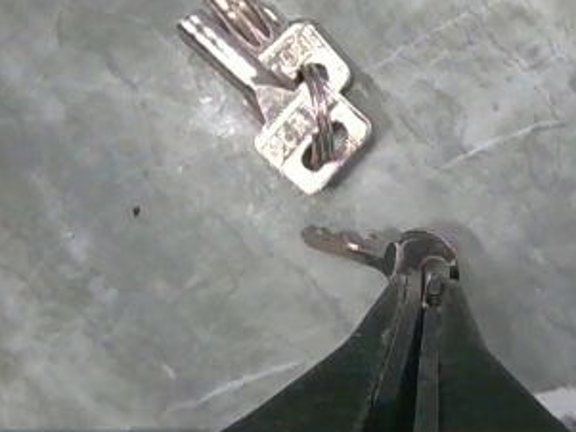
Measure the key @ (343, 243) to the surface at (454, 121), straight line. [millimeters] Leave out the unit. 32
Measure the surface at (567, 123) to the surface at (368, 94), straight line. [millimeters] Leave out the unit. 38
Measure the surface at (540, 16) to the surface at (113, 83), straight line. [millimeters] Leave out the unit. 84
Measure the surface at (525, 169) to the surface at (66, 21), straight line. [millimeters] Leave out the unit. 94
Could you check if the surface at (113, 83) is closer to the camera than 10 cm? no
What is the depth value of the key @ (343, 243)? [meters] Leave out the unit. 0.162
